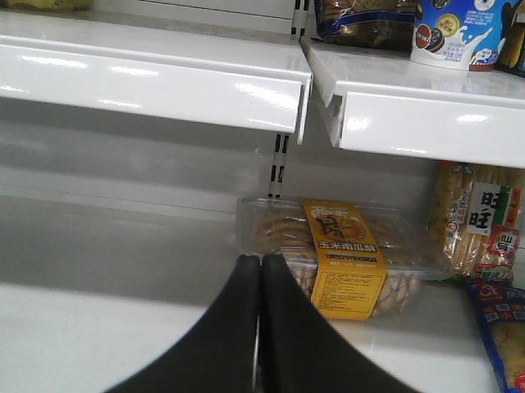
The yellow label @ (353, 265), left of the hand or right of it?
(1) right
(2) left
(1) right
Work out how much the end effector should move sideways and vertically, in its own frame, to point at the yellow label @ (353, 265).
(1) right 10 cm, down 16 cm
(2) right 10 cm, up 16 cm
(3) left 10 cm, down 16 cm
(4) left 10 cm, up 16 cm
(1) right 10 cm, down 16 cm
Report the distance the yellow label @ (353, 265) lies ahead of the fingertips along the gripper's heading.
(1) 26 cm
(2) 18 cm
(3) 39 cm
(1) 26 cm
